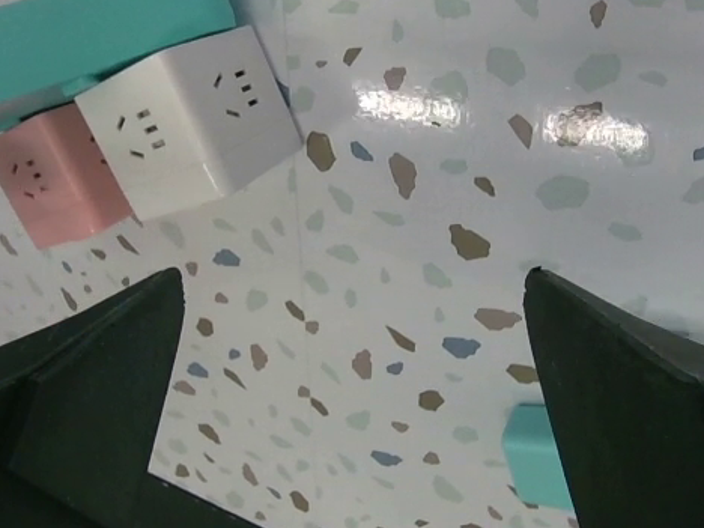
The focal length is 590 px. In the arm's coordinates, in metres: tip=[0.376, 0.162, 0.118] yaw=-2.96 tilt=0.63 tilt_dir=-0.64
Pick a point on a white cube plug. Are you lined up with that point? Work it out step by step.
White cube plug: pixel (190, 124)
Spot straight below the gripper: (473, 154)
Error right in the image ≈ -0.092 m
Error up in the image ≈ 0.016 m
Image right, in the arm's axes = (cos(yaw), sin(yaw)) = (cos(-2.96), sin(-2.96)) = (-0.984, -0.181)
Image up, in the arm's axes = (-sin(yaw), cos(yaw)) = (0.181, -0.984)
Move = error right × image right + error up × image up = -0.092 × (-0.984, -0.181) + 0.016 × (0.181, -0.984) = (0.093, 0.001) m
New position = tip + move = (0.376, 0.162) + (0.093, 0.001) = (0.469, 0.163) m
Distance to move = √(0.093² + 0.001²) = 0.093 m
Lined up (within 0.02 m)? 0.093 ≥ 0.02, so no
